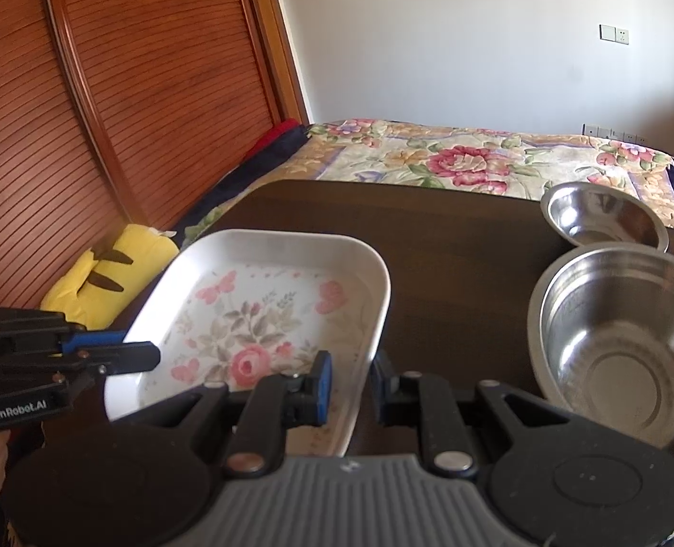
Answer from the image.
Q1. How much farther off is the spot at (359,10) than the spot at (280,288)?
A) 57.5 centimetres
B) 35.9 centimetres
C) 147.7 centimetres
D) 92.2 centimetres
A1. C

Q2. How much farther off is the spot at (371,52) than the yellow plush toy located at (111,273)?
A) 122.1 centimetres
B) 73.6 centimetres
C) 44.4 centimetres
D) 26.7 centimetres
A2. A

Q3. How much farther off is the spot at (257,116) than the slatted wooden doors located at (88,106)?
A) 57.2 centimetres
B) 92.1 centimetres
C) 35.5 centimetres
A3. A

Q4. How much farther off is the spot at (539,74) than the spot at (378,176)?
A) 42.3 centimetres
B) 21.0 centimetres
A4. A

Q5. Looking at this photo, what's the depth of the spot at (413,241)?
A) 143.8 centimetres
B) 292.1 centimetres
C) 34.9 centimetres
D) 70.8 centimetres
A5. C

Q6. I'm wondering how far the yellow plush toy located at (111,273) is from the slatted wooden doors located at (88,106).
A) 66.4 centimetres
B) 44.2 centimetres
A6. B

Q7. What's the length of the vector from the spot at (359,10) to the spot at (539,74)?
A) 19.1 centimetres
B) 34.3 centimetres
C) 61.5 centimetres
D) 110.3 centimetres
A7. D

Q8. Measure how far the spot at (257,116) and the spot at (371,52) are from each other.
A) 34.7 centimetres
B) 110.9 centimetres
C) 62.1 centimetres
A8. B

